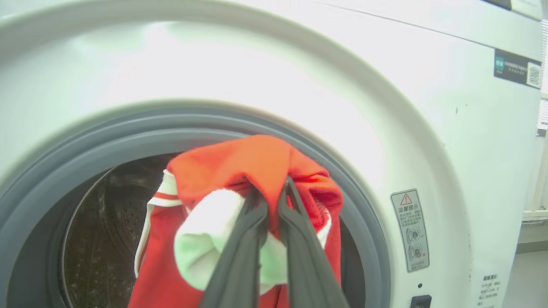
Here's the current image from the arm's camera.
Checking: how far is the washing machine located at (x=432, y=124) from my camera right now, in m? Approximately 0.164 m.
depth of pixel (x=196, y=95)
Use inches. Approximately 5.9 in.
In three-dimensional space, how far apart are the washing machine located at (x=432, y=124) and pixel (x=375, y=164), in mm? Approximately 50 mm.
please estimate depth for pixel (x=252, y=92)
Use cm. Approximately 15.4 cm.
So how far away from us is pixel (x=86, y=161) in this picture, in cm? Approximately 14.3 cm.
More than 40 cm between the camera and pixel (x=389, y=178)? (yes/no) No.
